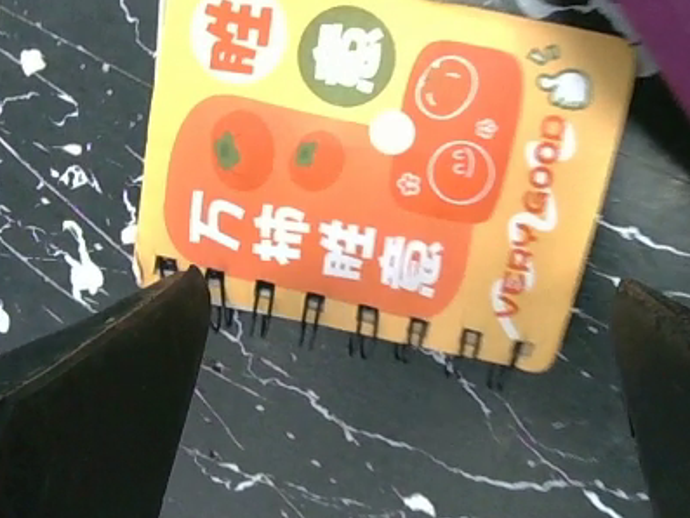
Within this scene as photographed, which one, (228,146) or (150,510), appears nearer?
(150,510)

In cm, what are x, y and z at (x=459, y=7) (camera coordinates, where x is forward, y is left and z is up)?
(14.3, -2.5, 5.4)

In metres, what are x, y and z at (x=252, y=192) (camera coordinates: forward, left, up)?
(0.159, 0.021, 0.016)

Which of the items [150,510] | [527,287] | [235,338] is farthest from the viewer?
[235,338]

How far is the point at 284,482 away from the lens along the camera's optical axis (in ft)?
0.644

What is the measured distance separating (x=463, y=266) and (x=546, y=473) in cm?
6.6

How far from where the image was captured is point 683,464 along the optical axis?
10.7 cm

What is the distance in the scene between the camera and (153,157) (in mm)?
162

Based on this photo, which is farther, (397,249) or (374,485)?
(374,485)

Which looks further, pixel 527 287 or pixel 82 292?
pixel 82 292

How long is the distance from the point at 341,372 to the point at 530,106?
0.085m

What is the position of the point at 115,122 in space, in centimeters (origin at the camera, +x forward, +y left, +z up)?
(17.3, 5.7, 3.4)

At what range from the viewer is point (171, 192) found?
16.3 cm

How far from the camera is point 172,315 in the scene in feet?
0.450

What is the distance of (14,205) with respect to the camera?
18.6 cm

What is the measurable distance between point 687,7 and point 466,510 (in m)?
0.140

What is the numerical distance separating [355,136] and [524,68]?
4.0 cm

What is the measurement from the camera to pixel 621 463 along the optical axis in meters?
0.175

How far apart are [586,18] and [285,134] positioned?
0.073 metres

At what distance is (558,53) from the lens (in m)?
0.141

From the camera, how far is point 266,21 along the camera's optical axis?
149 millimetres

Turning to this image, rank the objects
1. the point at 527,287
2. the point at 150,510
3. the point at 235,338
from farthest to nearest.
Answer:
the point at 235,338 → the point at 527,287 → the point at 150,510

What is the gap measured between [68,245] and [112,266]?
1.3 cm
